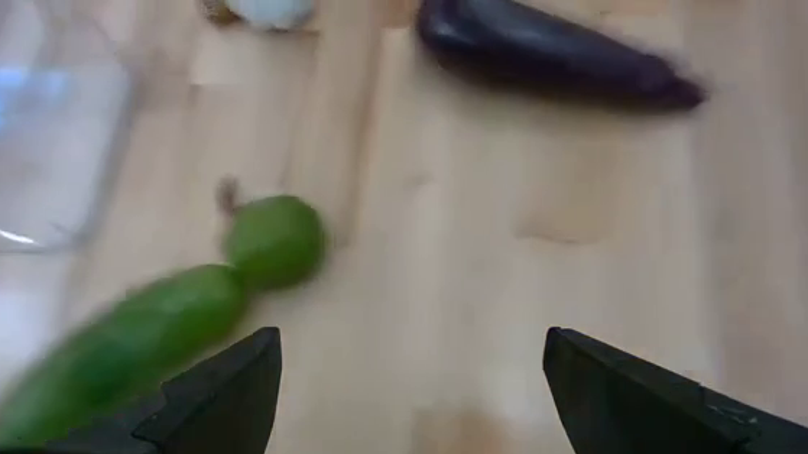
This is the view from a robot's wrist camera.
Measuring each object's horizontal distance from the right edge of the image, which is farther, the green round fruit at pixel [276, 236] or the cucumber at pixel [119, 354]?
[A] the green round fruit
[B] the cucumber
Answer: [B]
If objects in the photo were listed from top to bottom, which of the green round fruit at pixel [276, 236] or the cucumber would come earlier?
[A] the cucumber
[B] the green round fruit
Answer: [B]
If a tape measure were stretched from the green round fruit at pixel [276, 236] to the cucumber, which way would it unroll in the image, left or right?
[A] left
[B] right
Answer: [A]
